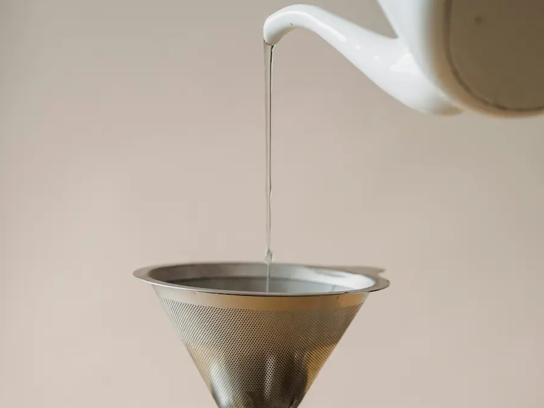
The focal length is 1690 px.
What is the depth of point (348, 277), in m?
0.759
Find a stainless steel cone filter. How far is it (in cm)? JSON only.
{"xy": [260, 333], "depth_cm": 71.5}
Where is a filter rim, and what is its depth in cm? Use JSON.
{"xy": [259, 271], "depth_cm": 78.4}
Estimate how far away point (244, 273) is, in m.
0.787
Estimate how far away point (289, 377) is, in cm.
74.3
